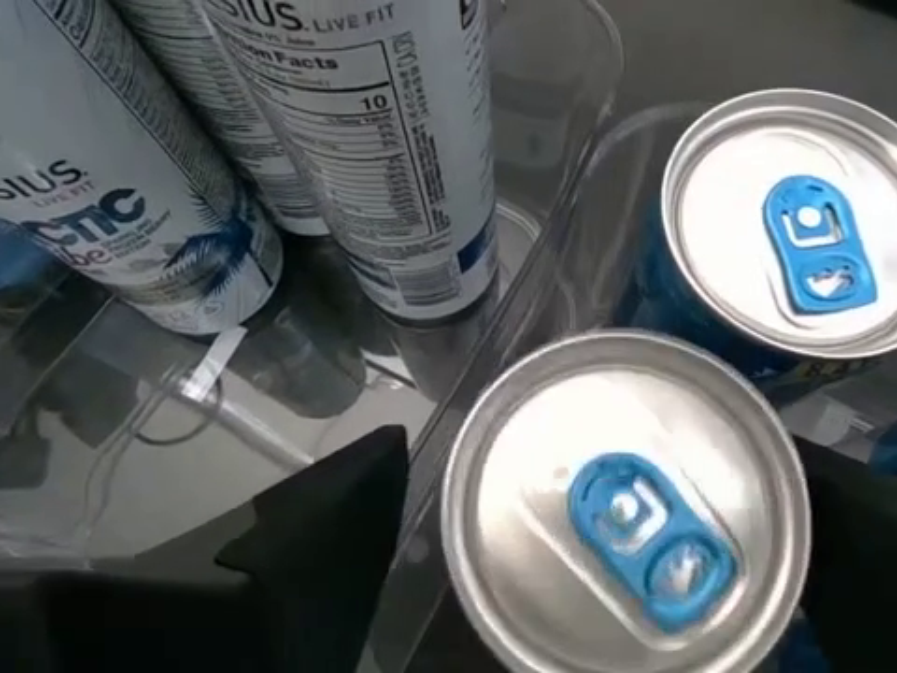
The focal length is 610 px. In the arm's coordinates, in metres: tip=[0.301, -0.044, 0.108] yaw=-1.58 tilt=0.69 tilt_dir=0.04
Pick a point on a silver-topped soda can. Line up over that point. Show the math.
Silver-topped soda can: pixel (625, 503)
Going straight down, the gripper lands at: (581, 443)
Gap right in the picture ≈ 0.005 m
Gap up in the picture ≈ -0.012 m
Picture right, in the arm's axes = (cos(yaw), sin(yaw)) = (cos(-1.58), sin(-1.58)) = (-0.009, -1.000)
Picture up, in the arm's axes = (-sin(yaw), cos(yaw)) = (1.000, -0.009)
Move = gap right · picture right + gap up · picture up = 0.005 · (-0.009, -1.000) + (-0.012) · (1.000, -0.009) = (-0.012, -0.005) m
Target = tip + move = (0.301, -0.044) + (-0.012, -0.005) = (0.289, -0.049) m
Length of the move = √((-0.012)² + (-0.005)²) = 0.013 m
Lined up before moving (within 0.02 m)? 0.013 < 0.02, so yes
